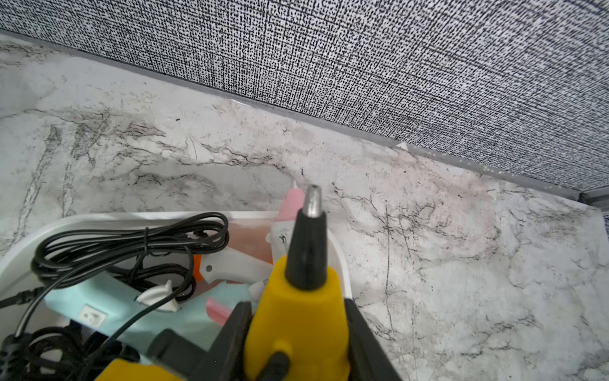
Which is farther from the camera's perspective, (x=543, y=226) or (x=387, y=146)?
(x=543, y=226)

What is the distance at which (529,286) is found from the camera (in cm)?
31.8

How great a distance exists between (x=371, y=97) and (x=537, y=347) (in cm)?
35.5

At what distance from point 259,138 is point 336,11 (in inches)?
5.72

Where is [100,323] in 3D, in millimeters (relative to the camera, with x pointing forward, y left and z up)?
(138, 131, -80)

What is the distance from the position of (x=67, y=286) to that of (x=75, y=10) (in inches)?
10.54

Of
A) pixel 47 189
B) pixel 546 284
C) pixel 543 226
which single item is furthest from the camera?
pixel 543 226

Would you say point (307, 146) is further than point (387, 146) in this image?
No

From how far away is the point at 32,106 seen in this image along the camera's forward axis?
22.1 centimetres

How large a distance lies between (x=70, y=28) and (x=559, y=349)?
26.98 inches

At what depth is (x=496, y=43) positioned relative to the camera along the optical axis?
0.728 feet

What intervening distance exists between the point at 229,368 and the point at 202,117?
0.26 m

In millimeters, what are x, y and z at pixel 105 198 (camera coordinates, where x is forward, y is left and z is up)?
(215, 200, -8)

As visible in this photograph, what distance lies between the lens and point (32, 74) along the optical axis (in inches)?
9.06

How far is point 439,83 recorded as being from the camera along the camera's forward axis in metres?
0.26

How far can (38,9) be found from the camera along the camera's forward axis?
223 mm

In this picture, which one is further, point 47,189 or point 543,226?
point 543,226

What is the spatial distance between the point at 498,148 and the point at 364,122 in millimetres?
207

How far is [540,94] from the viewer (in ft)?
0.87

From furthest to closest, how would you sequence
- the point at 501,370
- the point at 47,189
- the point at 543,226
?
1. the point at 543,226
2. the point at 501,370
3. the point at 47,189

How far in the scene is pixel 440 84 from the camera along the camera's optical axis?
26.3 centimetres

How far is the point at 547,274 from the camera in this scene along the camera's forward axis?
0.33 m

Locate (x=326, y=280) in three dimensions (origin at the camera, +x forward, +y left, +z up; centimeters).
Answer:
(7.4, -0.7, -2.7)
